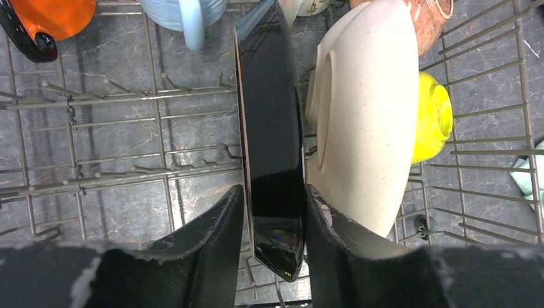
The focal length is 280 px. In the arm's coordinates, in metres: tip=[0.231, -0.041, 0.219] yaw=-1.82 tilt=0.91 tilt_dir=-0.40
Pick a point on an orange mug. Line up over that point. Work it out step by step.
Orange mug: at (36, 20)
Spot straight below the gripper: (272, 189)
Error right in the image ≈ -0.183 m
Error up in the image ≈ 0.137 m
Image right, in the arm's axes = (cos(yaw), sin(yaw)) = (cos(-1.82), sin(-1.82)) = (-0.247, -0.969)
Image up, in the arm's axes = (-sin(yaw), cos(yaw)) = (0.969, -0.247)
Move = error right × image right + error up × image up = -0.183 × (-0.247, -0.969) + 0.137 × (0.969, -0.247) = (0.178, 0.143) m
Target = tip + move = (0.231, -0.041) + (0.178, 0.143) = (0.409, 0.102) m
Length of the move = √(0.178² + 0.143²) = 0.228 m
Lined up before the move (within 0.02 m)? 0.228 ≥ 0.02, so no
